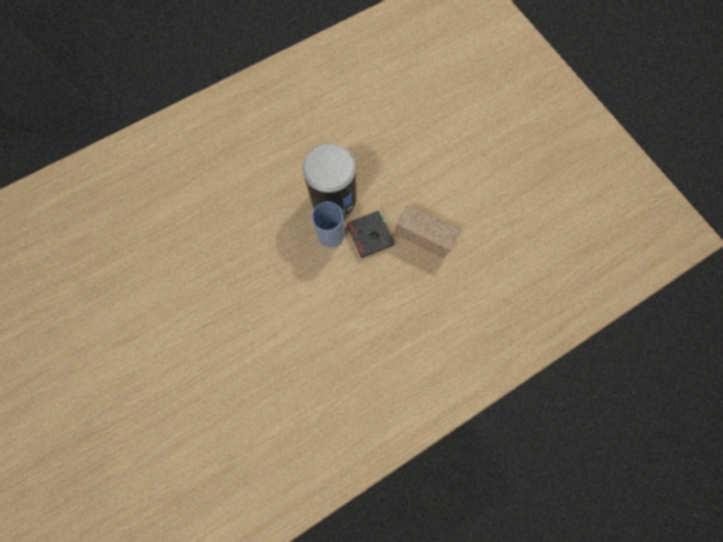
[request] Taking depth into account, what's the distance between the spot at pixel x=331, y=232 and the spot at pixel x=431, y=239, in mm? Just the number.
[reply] 150
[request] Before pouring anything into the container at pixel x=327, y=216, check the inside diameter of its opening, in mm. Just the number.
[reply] 42
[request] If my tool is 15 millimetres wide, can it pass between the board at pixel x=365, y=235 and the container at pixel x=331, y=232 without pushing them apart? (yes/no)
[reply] no
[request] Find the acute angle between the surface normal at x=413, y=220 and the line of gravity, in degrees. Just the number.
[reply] 0
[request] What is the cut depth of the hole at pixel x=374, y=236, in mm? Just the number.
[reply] 8
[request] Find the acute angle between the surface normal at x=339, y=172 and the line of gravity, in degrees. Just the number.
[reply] 0
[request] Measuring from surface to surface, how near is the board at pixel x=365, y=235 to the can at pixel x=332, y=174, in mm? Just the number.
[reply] 13
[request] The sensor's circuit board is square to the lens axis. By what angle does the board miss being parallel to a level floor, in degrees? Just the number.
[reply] 14
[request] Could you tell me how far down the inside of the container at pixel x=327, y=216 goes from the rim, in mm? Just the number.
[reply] 73
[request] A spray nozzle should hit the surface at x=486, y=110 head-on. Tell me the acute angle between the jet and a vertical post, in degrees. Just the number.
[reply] 0
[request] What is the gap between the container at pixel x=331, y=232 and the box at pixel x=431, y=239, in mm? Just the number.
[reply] 79
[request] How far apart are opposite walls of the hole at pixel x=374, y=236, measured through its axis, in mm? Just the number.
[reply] 17
